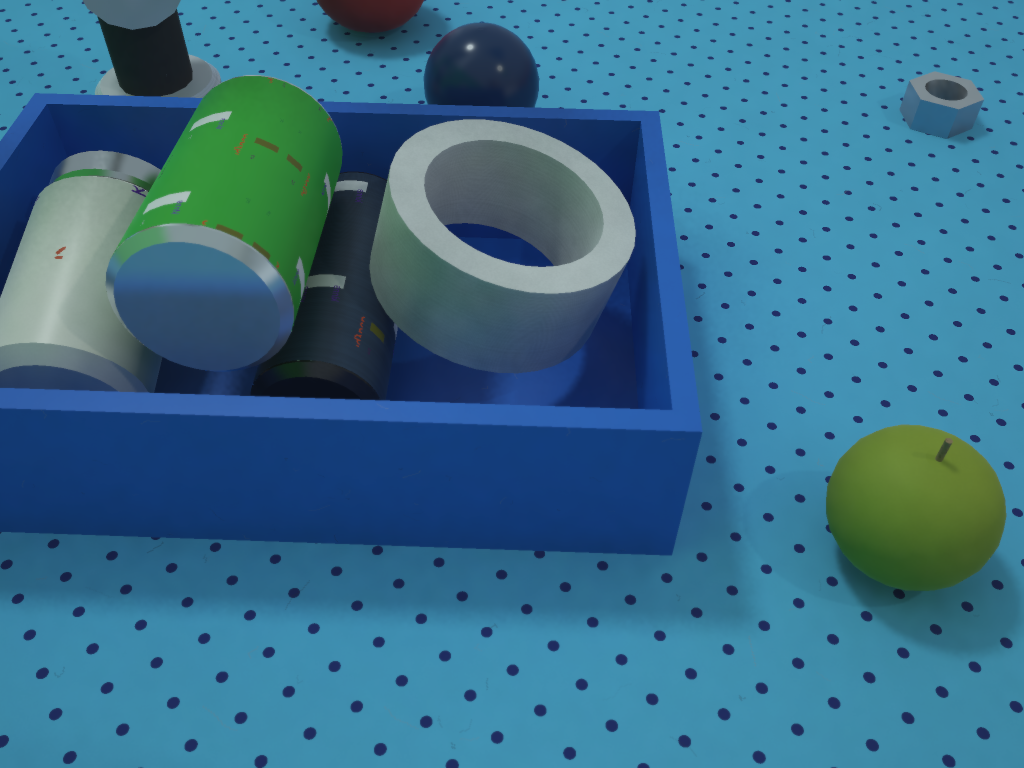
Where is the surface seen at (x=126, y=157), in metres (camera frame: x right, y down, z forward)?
(-0.168, -0.098, 0.412)

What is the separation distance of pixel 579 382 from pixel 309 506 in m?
0.14

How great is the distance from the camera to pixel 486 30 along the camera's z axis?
522 millimetres

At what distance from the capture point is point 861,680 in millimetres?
336

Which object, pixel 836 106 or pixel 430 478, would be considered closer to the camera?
pixel 430 478

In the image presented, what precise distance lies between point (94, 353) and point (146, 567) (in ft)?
0.28

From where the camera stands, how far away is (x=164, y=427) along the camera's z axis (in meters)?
0.32

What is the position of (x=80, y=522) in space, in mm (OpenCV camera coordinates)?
(-167, 54, 367)

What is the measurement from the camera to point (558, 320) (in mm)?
372

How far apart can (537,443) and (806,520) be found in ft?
0.43

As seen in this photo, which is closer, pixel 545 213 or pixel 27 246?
pixel 27 246

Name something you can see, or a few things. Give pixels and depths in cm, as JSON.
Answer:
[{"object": "ball", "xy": [481, 69], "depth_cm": 51.4}]

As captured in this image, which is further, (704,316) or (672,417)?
(704,316)

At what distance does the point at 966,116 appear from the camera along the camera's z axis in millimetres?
570

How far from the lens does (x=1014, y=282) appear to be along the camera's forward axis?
48.5 cm

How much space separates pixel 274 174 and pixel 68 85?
33.5 centimetres

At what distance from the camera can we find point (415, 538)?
368 millimetres

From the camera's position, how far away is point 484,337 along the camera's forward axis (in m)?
0.37
